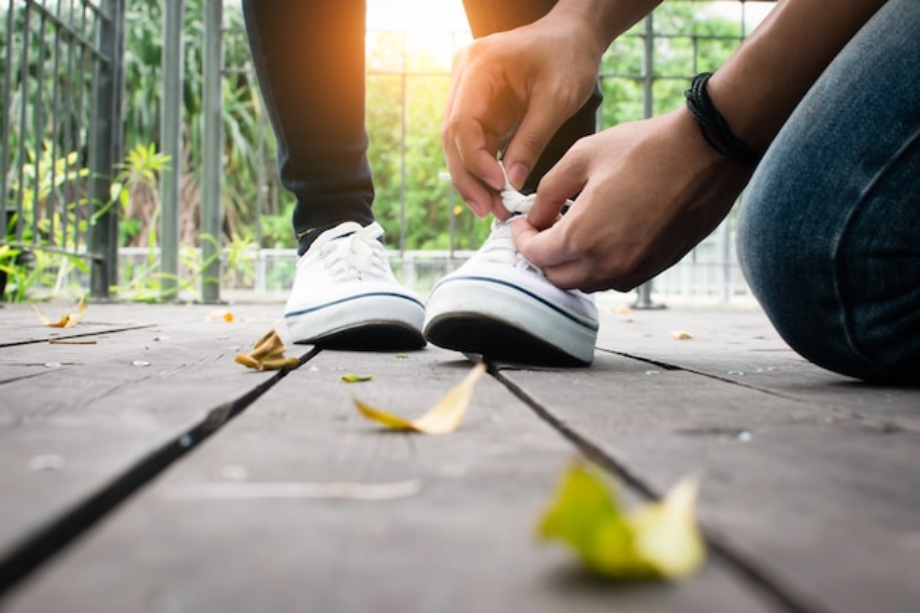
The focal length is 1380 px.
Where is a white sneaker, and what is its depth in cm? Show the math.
Position in the image: (510, 306)
Opposite edges: (444, 277), (594, 343)
Span in pixels = √((594 − 444)² + (343 − 277)²) = 164 px
Actual span ≈ 10.2 cm
Depth = focal length × actual span ÷ span in pixels = 1380 × 10.2 ÷ 164 = 85.8 cm
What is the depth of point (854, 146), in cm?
76.8
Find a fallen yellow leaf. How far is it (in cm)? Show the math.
Position in the image: (625, 529)
Opposite edges: (550, 507), (704, 550)
Span in pixels = √((704 − 550)² + (550 − 507)²) = 160 px
Actual span ≈ 5.3 cm
Depth = focal length × actual span ÷ span in pixels = 1380 × 5.3 ÷ 160 = 45.7 cm
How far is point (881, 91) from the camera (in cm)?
76.1
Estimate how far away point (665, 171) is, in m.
0.811
